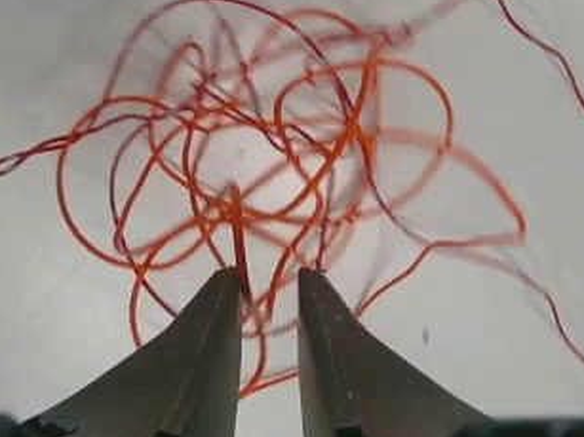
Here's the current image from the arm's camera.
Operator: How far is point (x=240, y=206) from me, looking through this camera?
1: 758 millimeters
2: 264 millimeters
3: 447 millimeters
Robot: 2
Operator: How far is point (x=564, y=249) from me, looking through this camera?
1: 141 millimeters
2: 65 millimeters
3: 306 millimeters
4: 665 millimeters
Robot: 3
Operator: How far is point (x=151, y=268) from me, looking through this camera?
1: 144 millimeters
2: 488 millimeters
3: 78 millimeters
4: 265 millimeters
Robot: 4
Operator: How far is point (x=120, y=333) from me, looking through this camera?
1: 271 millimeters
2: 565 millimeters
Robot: 1
